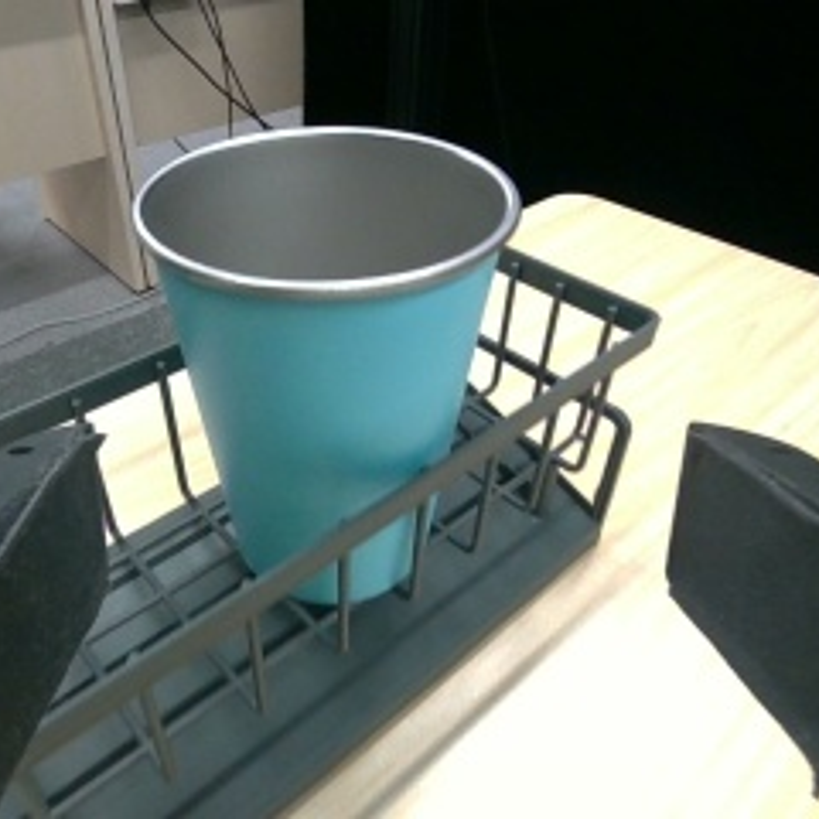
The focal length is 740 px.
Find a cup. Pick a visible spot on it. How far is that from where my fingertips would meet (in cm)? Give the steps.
Where the fingertips would meet: at (391, 459), depth ≈ 11.4 cm
Cup: at (325, 230), depth ≈ 21.1 cm
Ahead = object depth - fingertip depth = 21.1 - 11.4 = 9.7 cm
Right of the fingertips ≈ -1.0 cm
Down from the fingertips ≈ -5.9 cm
Total distance = sqrt(ahead^2 + right^2 + down^2) = sqrt(9.7^2 + (-1.0)^2 + (-5.9)^2) = 11.4 cm
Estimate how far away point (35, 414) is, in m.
0.201
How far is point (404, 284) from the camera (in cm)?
13.7
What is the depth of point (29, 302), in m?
1.686
